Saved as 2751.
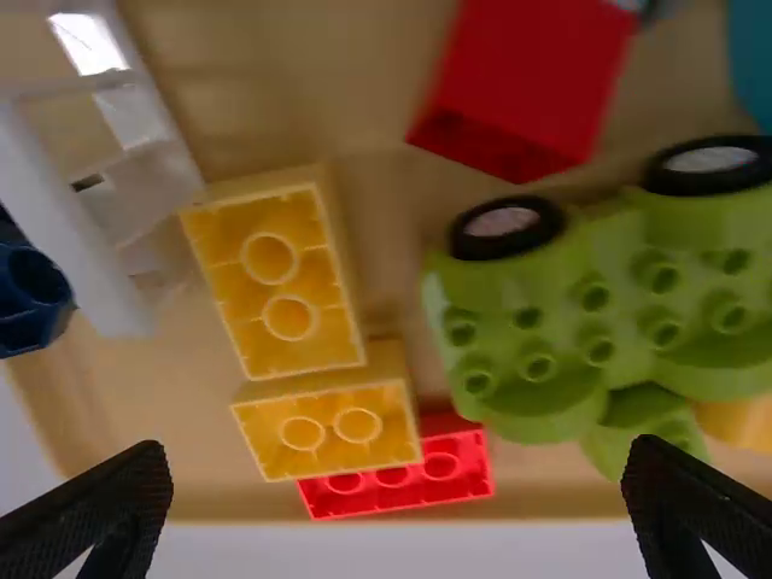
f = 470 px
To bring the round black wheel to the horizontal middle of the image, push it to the left.
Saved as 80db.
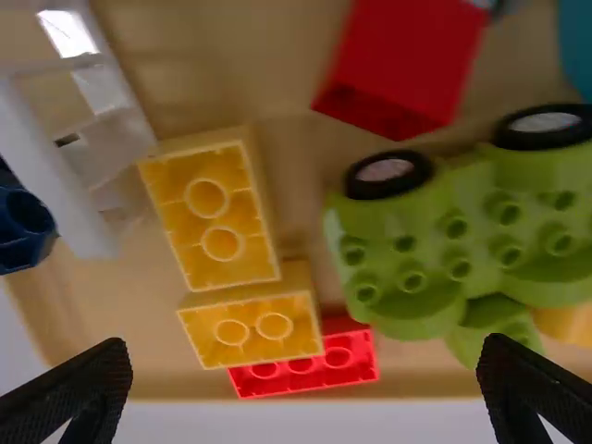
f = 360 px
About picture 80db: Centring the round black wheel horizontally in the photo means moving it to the left.
